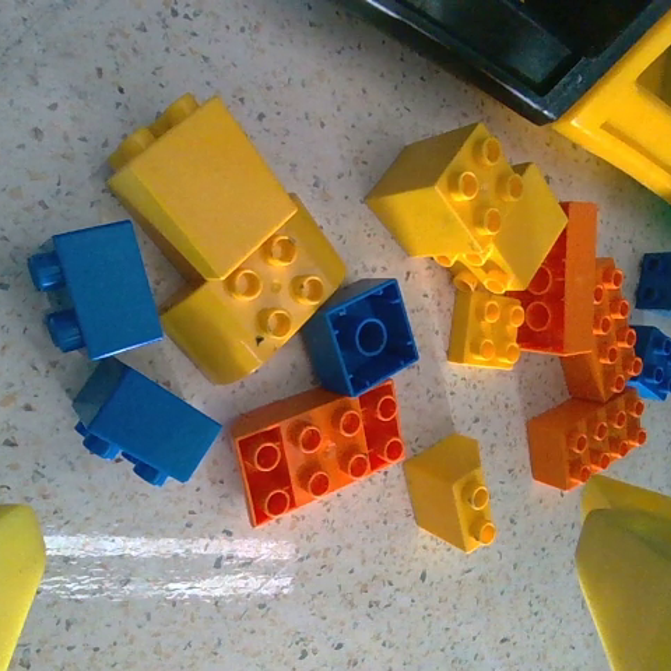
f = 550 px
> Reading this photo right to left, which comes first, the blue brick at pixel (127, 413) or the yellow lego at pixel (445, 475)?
the yellow lego
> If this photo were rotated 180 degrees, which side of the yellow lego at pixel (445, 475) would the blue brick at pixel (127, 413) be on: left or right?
right
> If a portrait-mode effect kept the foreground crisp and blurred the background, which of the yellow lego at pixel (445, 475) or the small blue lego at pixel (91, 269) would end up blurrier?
the yellow lego
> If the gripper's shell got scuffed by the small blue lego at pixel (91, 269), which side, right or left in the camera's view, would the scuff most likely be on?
left
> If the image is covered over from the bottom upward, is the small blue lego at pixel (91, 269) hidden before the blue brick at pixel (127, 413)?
no
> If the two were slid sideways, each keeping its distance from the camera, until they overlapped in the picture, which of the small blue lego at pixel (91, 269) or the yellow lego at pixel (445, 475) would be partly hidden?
the yellow lego
